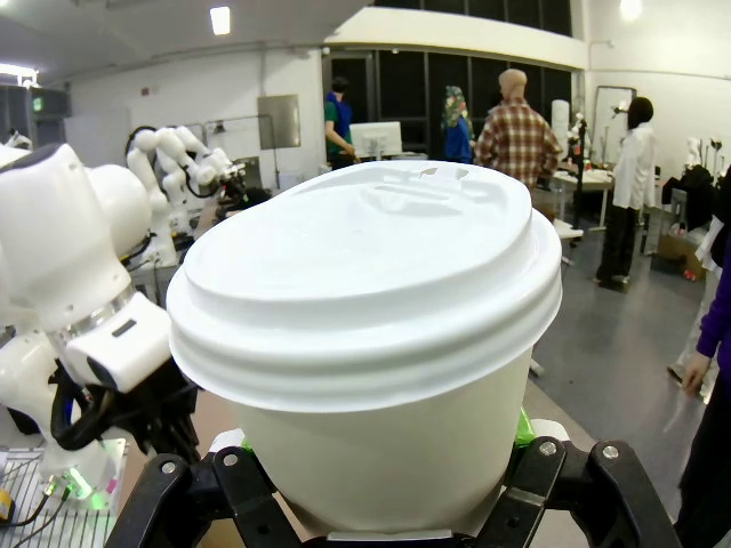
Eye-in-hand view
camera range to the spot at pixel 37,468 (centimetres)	73.7
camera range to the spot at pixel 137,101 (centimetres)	509.4
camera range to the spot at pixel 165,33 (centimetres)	364.0
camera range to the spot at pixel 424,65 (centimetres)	612.5
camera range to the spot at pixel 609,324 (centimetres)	275.5
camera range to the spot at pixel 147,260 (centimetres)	202.5
